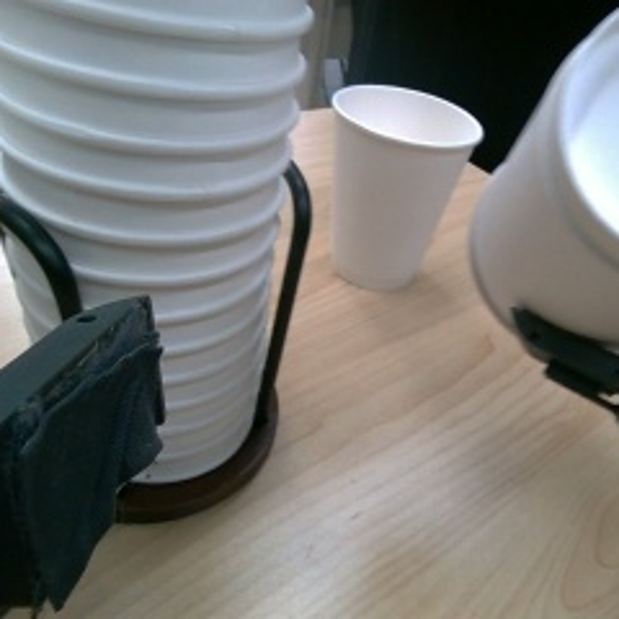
| depth reading for the cup at pixel [403, 199] | 322 millimetres. |
| the cup at pixel [403, 199] major axis length | 124 millimetres. |
| estimated width of the cup at pixel [403, 199] | 71 millimetres. |
